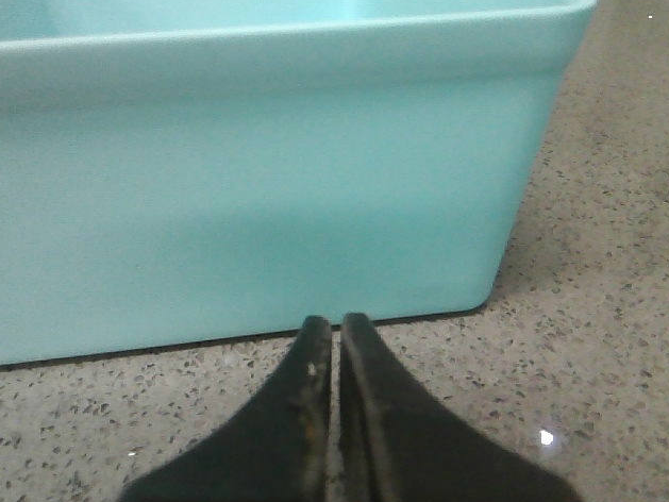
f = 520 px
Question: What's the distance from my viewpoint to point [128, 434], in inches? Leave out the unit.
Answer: 6.1

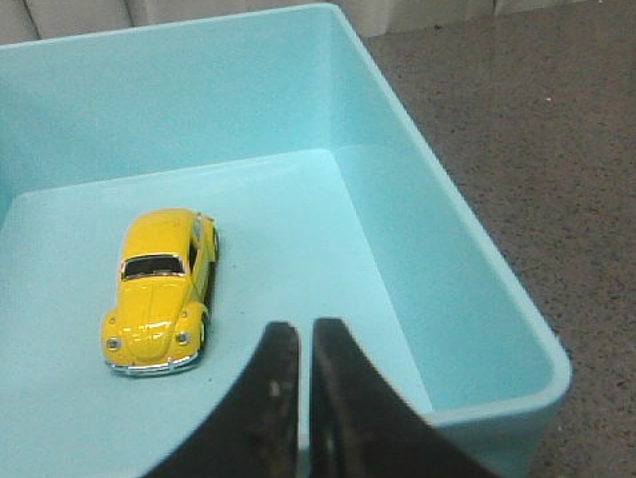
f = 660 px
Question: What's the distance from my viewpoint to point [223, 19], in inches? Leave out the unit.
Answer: 15.7

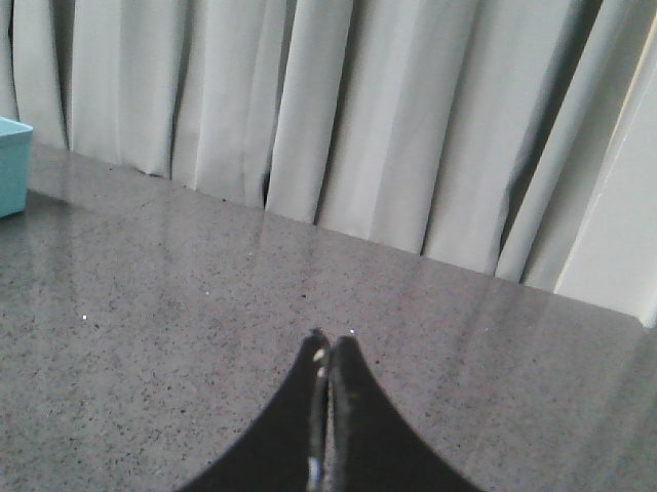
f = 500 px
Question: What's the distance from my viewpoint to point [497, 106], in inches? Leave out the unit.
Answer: 25.4

